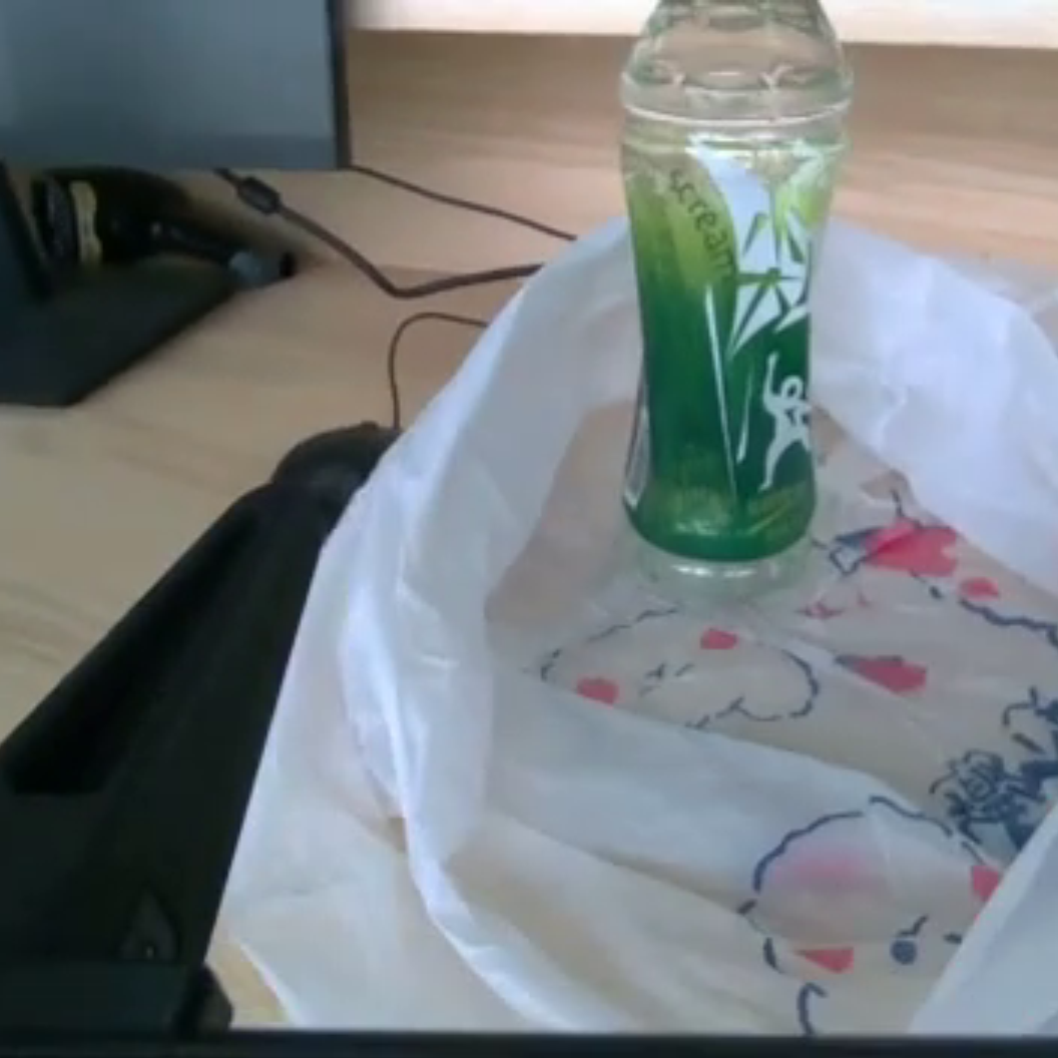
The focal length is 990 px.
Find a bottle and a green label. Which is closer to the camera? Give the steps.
Bottle: at (734, 73), depth ≈ 25.7 cm
Green label: at (719, 485), depth ≈ 32.2 cm
Depths: 25.7 < 32.2
Closer to the camera: bottle
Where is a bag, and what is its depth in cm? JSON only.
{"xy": [788, 813], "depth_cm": 25.6}
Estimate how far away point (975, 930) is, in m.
0.207
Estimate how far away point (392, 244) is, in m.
0.640
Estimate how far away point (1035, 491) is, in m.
0.357
